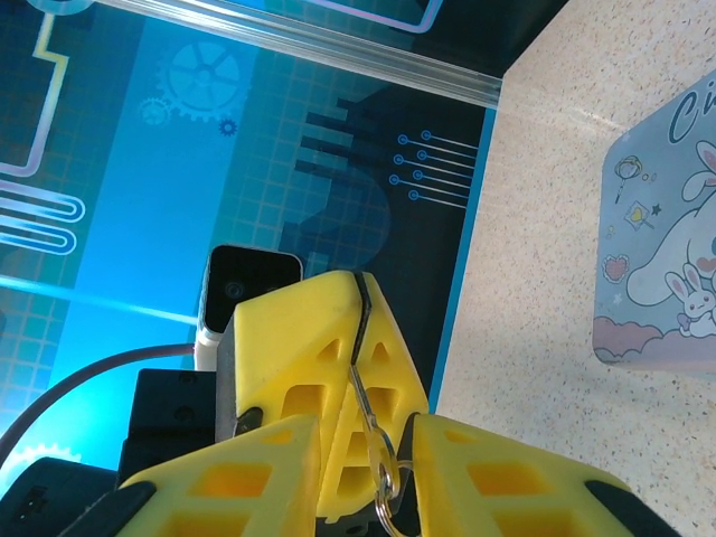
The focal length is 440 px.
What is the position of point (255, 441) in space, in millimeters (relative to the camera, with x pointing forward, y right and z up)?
(77, -18, -30)

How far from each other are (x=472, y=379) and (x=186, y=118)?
613mm

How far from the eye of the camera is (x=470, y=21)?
2.089 feet

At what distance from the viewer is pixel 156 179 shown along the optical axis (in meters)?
0.718

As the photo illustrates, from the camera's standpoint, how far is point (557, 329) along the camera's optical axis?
396 mm

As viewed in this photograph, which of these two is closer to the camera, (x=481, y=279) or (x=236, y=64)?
(x=481, y=279)

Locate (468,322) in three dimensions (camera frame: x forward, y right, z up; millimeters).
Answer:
(619, 153, -70)

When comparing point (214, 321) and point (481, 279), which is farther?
point (481, 279)

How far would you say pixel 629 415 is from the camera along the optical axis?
290 mm

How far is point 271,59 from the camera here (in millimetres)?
750

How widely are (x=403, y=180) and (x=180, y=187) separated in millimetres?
375

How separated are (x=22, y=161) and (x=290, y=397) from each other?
0.817 metres

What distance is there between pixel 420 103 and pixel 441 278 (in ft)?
1.020

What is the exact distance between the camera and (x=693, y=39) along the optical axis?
0.311 metres

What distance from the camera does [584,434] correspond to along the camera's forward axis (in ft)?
1.082

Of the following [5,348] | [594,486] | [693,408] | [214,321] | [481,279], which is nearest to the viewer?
[594,486]

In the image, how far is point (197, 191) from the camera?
0.724 m

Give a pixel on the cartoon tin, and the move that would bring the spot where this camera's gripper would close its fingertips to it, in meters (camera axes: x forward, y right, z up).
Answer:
[660,246], offset (0.105, 0.136, 0.047)
